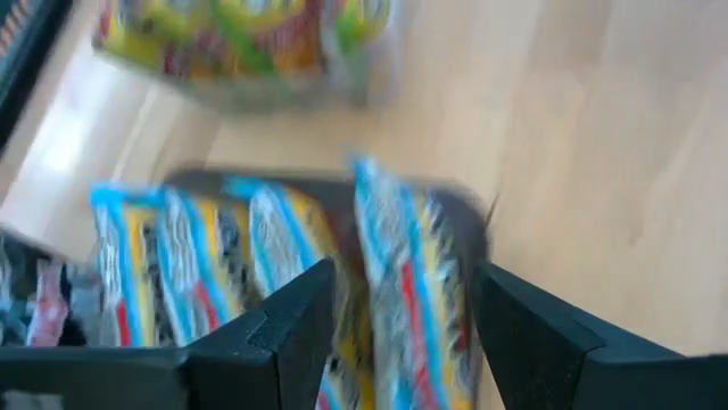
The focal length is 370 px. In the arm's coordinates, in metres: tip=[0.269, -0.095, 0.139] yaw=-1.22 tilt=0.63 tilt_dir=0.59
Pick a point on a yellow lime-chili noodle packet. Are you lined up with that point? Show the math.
Yellow lime-chili noodle packet: at (415, 256)
Going straight down, the gripper lands at: (421, 292)
Gap right in the image: about 0.002 m
Gap up in the image: about 0.012 m
Image right, in the arm's axes = (cos(yaw), sin(yaw)) = (cos(-1.22), sin(-1.22)) = (0.344, -0.939)
Image up, in the arm's axes = (-sin(yaw), cos(yaw)) = (0.939, 0.344)
Move = gap right * image right + gap up * image up = 0.002 * (0.344, -0.939) + 0.012 * (0.939, 0.344) = (0.012, 0.002) m
New position = tip + move = (0.269, -0.095) + (0.012, 0.002) = (0.281, -0.093) m
Distance to move = sqrt(0.012^2 + 0.002^2) = 0.012 m
Lined up (within 0.02 m)? 0.012 < 0.02, so yes
